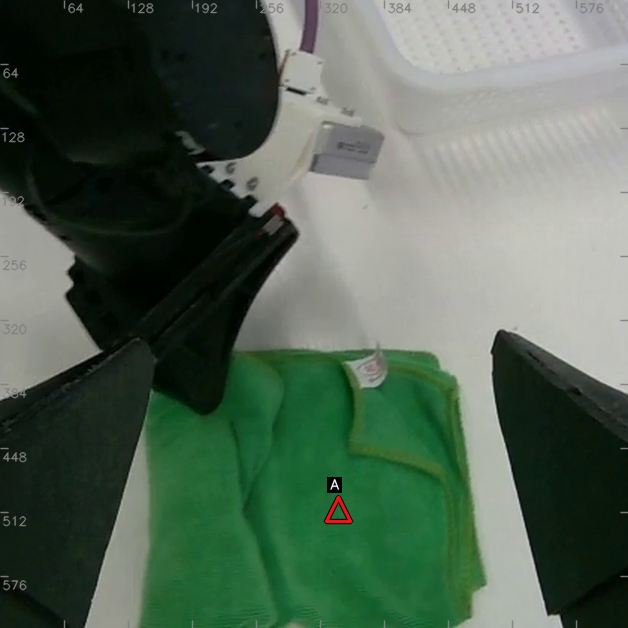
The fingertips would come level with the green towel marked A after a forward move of 2.9 centimetres.
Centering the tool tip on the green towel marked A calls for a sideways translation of 0.4 centimetres to the right.
